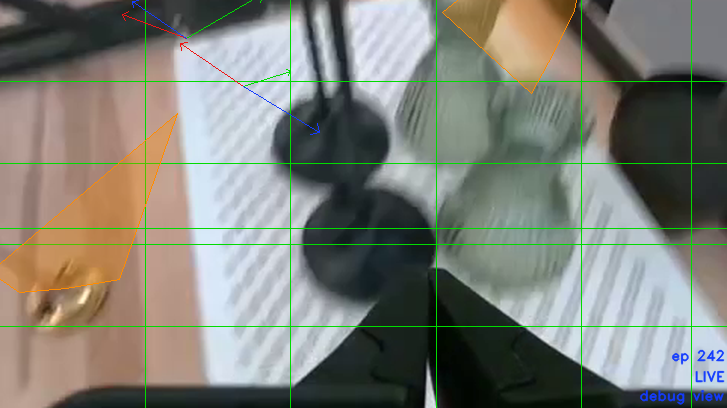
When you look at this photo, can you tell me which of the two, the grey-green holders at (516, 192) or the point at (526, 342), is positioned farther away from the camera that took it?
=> The grey-green holders at (516, 192).
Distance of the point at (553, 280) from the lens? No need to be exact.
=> 23 cm.
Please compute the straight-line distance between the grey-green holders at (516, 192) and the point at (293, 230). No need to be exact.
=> 12 cm.
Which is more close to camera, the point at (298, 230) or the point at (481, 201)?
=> The point at (481, 201).
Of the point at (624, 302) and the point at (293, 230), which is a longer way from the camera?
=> The point at (293, 230).
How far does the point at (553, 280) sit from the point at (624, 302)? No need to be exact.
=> 3 cm.
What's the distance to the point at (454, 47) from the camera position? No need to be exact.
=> 23 cm.
